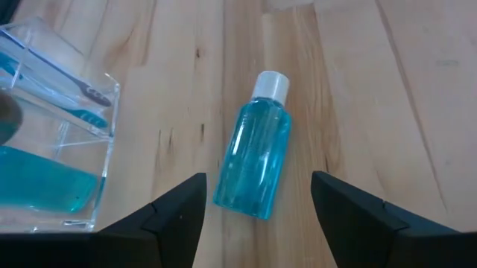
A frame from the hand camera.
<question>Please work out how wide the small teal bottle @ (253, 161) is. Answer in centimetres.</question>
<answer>3.5 centimetres</answer>
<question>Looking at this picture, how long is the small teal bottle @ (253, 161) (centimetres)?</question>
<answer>9.1 centimetres</answer>
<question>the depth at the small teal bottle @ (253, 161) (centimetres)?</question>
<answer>14.2 centimetres</answer>
